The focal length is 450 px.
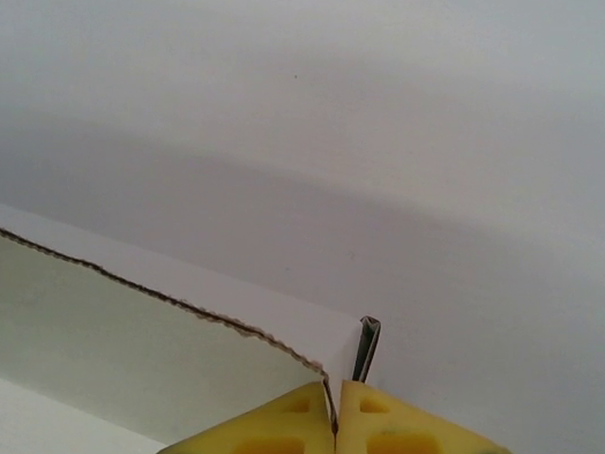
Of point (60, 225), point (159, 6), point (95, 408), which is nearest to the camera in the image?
point (95, 408)

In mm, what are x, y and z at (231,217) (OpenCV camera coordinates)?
(-36, -5, 234)

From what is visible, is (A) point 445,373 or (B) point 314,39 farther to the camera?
(B) point 314,39

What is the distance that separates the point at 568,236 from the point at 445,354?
3.11 inches

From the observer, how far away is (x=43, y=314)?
227mm

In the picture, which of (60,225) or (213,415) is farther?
(60,225)

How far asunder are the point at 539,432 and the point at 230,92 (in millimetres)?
231

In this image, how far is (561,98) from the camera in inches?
8.86

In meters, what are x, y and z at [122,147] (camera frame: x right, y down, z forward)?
(-0.103, -0.046, 0.266)

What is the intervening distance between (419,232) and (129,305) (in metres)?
0.14

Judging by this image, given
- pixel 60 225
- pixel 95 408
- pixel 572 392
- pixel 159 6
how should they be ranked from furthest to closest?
1. pixel 159 6
2. pixel 60 225
3. pixel 95 408
4. pixel 572 392

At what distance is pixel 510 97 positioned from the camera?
0.23 meters

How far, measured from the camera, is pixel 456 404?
18.0 cm

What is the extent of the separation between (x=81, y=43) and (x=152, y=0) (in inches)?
2.19

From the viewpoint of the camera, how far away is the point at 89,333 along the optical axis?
0.717 ft

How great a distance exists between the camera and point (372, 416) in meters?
0.07

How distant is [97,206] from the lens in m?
0.25

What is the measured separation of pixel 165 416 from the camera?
0.20m

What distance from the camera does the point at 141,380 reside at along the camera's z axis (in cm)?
20.6

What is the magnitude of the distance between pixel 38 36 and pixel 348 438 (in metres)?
0.35

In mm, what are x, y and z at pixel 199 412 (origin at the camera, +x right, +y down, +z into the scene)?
(-44, 80, 196)

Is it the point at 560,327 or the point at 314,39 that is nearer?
the point at 560,327

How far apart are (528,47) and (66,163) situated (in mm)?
270
